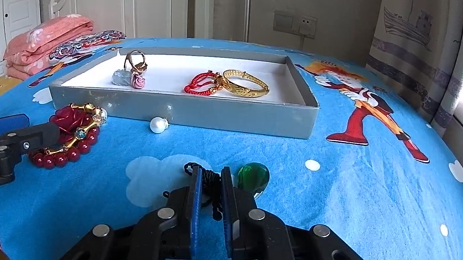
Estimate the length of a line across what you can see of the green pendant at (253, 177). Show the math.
Real size ≈ 2.1 cm
Edge pixels: (239, 169), (267, 185)
Apparent size = √((267 − 239)² + (185 − 169)²) = 32 px
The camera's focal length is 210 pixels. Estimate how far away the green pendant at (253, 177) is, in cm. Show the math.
Depth = focal length × real size ÷ apparent size = 210 × 2.1 ÷ 32 = 13.8 cm
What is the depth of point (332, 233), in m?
0.060
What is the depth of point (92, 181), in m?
0.127
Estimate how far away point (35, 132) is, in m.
0.113
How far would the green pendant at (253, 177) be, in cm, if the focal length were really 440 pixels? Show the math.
Depth = focal length × real size ÷ apparent size = 440 × 2.1 ÷ 32 = 28.9 cm
